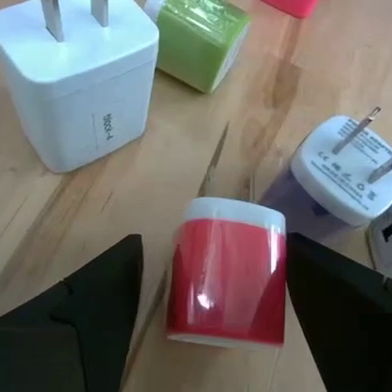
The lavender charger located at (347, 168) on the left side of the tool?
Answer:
nope
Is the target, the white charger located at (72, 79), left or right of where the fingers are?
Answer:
left
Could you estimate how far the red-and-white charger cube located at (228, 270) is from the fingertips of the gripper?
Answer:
21 millimetres
